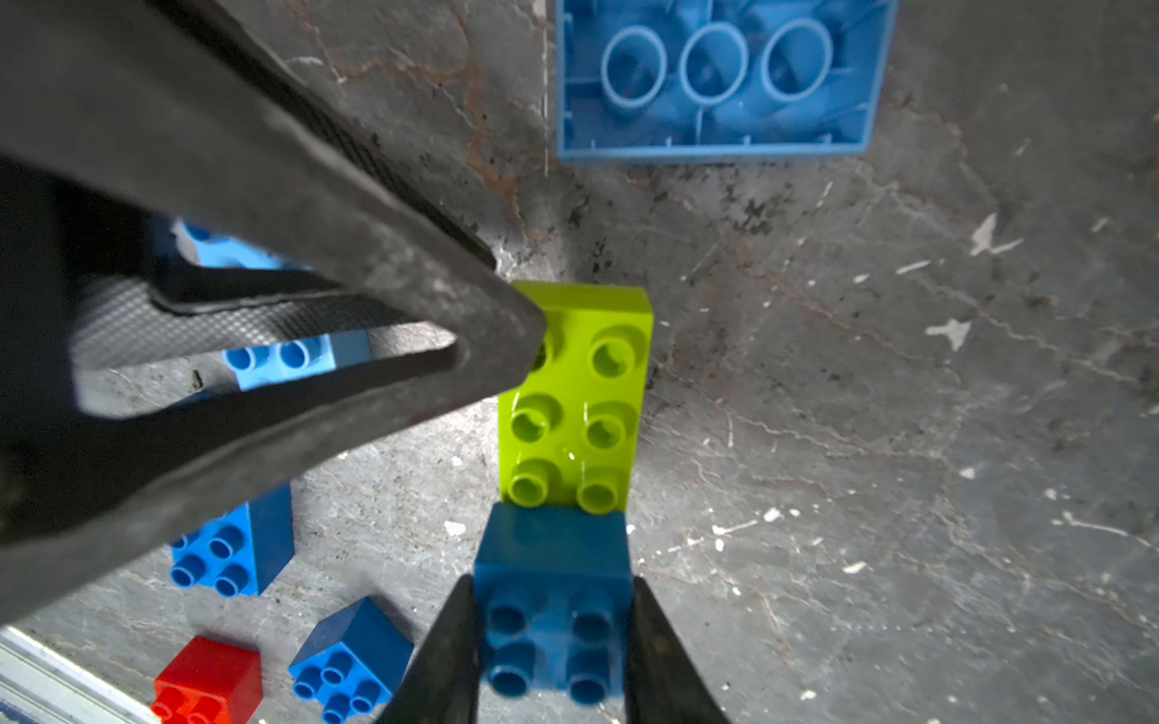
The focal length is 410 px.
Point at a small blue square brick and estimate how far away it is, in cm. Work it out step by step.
Location: (553, 564)
Edge pixels: (476, 599), (629, 609)
Apparent size = sqrt((629 - 476)**2 + (609 - 599)**2) = 153 px
Actual size ~ 3.1 cm
Distance = focal length * actual size / apparent size = 410 * 3.1 / 153 = 8.3 cm
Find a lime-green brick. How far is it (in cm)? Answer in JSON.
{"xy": [569, 418], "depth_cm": 8.8}
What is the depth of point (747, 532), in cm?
14.3
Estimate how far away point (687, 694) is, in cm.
6.1
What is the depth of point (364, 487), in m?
0.151
